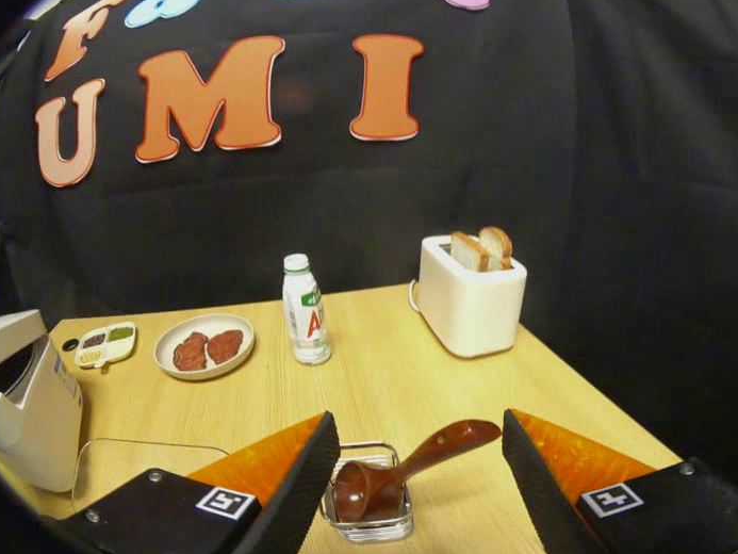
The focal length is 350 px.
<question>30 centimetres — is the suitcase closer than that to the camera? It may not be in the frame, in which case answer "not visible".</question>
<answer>not visible</answer>
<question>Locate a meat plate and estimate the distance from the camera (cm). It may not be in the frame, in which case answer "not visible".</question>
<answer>(x=205, y=346), 58.0 centimetres</answer>
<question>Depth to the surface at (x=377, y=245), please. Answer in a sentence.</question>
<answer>The surface at (x=377, y=245) sits about 84.7 centimetres away.</answer>
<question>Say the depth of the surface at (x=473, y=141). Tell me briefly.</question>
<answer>Roughly 76.0 centimetres from the viewpoint.</answer>
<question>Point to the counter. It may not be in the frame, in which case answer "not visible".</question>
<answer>(x=373, y=387)</answer>
